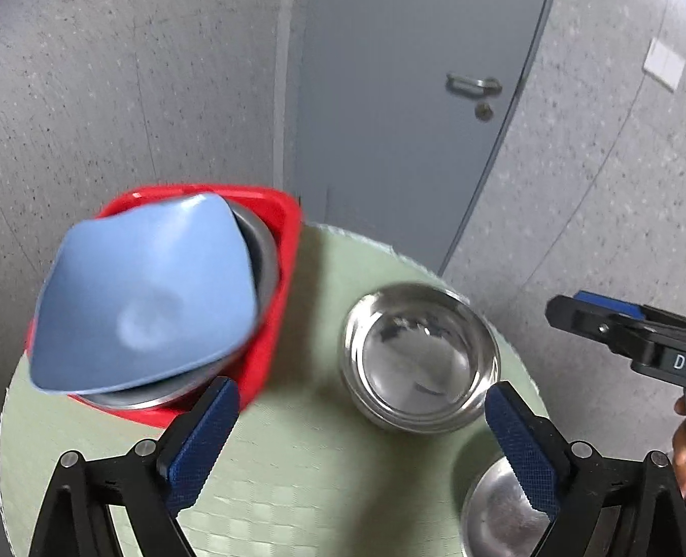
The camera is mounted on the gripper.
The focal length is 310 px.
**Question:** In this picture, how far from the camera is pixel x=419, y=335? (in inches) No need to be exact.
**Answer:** 11in

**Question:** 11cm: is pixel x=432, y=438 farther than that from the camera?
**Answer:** yep

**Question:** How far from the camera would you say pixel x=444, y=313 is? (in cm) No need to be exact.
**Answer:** 29cm

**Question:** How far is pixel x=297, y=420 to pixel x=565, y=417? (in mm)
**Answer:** 848mm

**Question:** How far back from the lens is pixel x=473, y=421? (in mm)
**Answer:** 231mm

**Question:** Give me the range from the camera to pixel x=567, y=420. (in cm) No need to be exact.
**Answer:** 67cm

